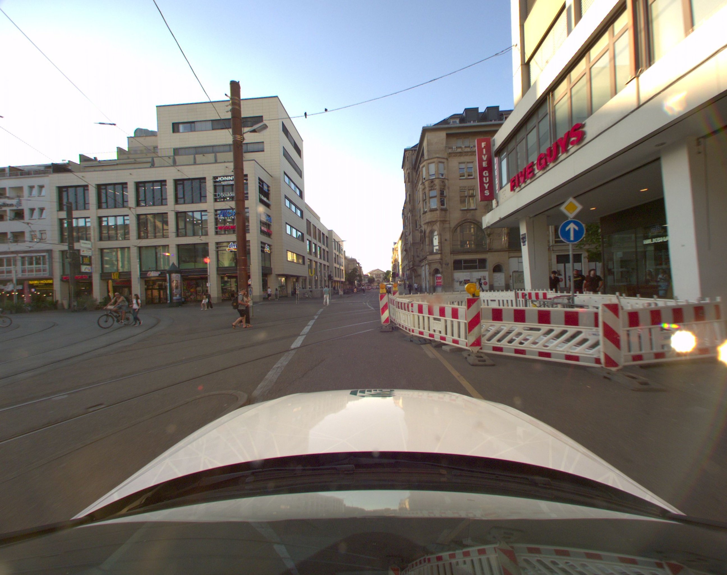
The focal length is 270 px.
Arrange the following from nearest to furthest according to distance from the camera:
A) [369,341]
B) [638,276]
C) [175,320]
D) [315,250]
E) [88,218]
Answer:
[369,341], [638,276], [175,320], [88,218], [315,250]

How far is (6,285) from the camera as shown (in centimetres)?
3823

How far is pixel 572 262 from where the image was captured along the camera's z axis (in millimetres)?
33866

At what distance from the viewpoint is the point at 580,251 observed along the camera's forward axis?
33.6 m

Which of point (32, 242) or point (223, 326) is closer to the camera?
point (223, 326)

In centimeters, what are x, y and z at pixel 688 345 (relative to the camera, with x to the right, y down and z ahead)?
(536, 99, 456)

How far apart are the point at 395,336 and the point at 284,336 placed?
3536 mm

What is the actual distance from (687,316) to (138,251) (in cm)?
4958

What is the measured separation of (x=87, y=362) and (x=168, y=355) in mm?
1646

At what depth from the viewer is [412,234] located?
1818 inches

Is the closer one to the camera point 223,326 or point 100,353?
point 100,353

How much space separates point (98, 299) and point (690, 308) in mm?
53476

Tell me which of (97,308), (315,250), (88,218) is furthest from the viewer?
(315,250)

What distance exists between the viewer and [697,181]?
5312mm

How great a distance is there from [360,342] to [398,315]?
2587mm

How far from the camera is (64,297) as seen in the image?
37994 millimetres

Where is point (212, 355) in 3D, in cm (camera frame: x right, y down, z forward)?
(-370, 162, 646)

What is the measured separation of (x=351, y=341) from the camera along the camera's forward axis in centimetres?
739

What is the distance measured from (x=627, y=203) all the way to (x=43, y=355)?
63.6 feet

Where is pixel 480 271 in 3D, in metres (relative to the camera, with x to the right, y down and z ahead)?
(14.27, -1.81, 34.64)

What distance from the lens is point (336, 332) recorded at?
9046 millimetres

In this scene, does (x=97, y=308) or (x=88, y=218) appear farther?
(x=88, y=218)

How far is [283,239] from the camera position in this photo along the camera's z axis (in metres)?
41.8
